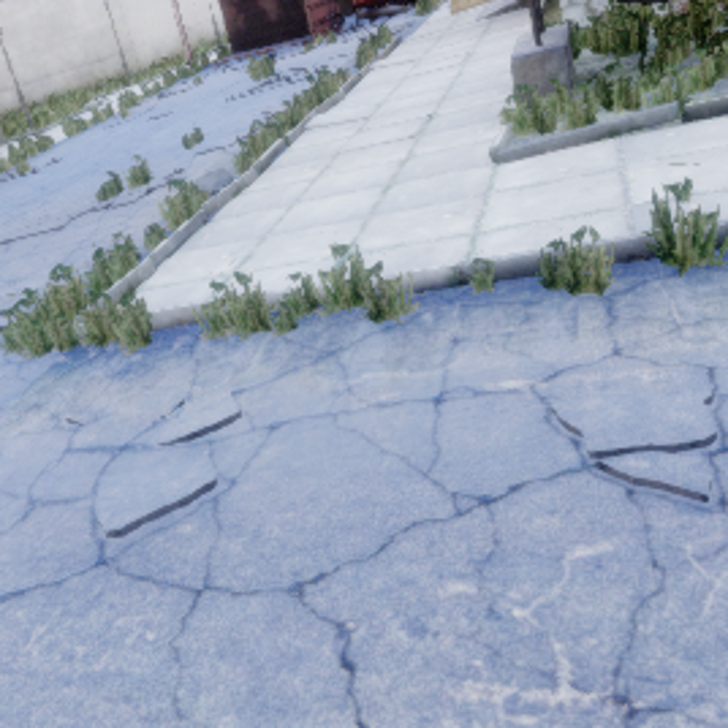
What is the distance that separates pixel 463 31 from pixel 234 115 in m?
5.50

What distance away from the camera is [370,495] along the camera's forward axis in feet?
12.7

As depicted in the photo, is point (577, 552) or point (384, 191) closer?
point (577, 552)

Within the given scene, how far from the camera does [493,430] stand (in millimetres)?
4195

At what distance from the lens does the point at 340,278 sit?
5.86 metres

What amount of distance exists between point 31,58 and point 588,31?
32.0 meters

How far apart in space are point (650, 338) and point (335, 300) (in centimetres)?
204

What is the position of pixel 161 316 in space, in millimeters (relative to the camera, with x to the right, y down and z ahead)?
(-1564, -364, 6454)

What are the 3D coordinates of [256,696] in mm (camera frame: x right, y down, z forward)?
(-375, 1119, 2893)

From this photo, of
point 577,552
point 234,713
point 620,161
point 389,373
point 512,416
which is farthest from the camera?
point 620,161

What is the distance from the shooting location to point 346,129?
12.4 metres

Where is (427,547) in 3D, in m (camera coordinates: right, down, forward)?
(0.21, 0.71, 3.48)

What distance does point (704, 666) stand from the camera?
277 cm

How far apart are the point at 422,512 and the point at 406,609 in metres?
0.60

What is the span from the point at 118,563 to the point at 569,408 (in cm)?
213

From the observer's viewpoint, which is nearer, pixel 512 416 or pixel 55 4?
pixel 512 416

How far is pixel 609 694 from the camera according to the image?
2.72m

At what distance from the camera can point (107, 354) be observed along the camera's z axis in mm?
6262

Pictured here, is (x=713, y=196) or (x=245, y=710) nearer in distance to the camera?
(x=245, y=710)

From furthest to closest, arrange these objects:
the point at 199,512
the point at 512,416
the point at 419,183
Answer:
the point at 419,183 > the point at 512,416 > the point at 199,512

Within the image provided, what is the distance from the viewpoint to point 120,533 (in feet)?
12.5

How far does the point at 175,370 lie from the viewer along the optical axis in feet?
18.6

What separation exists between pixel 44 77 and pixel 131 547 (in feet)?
129
